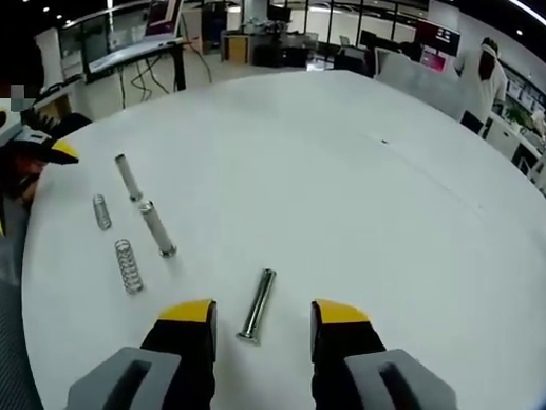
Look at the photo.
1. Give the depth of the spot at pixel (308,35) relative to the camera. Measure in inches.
approximately 150.2 inches
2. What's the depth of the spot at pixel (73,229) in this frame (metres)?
approximately 0.186 metres
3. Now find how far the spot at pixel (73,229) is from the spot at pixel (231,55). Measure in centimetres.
approximately 488.6 centimetres
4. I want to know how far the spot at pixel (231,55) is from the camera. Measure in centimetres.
approximately 387.0 centimetres
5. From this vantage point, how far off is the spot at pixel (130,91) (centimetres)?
approximately 228.9 centimetres
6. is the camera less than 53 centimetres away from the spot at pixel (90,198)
yes
